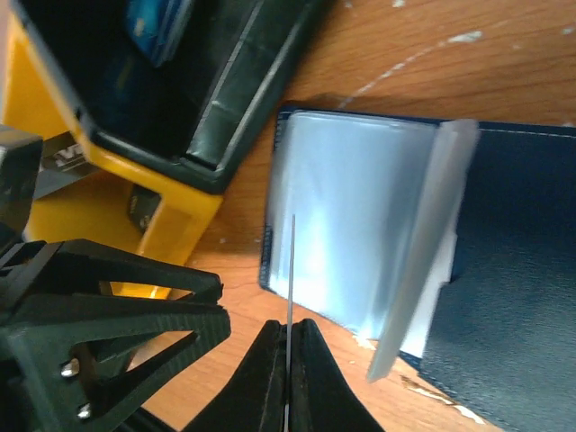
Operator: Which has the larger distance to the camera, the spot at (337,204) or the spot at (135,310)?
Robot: The spot at (337,204).
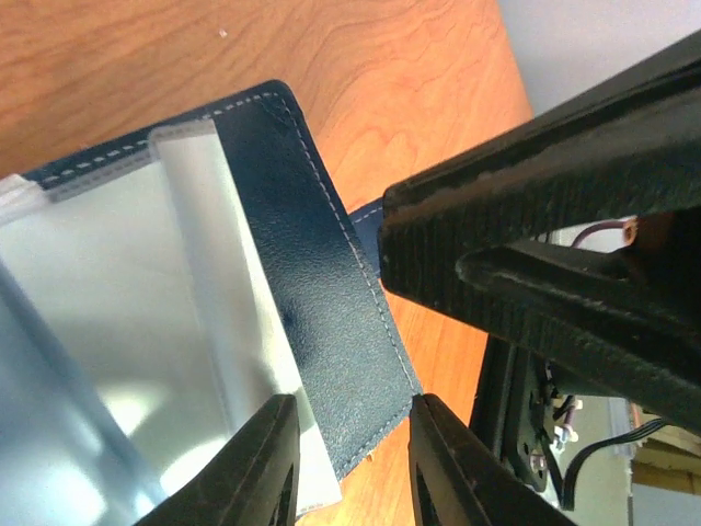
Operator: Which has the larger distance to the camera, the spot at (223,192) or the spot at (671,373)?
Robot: The spot at (223,192).
